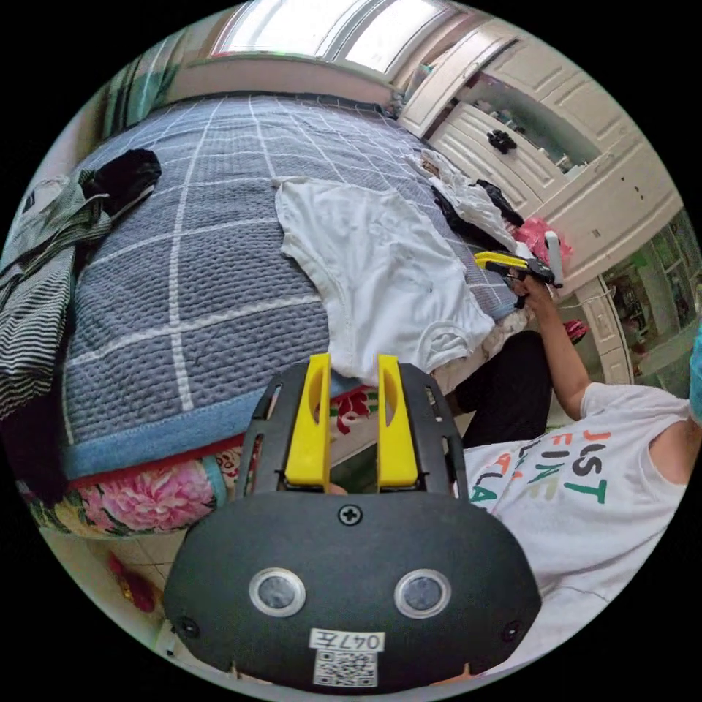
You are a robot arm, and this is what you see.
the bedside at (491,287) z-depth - 47.8 centimetres
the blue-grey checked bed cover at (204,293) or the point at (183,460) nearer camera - the point at (183,460)
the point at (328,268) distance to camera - 25.3 centimetres
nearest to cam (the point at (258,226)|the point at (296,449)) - the point at (296,449)
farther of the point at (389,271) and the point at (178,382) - the point at (389,271)
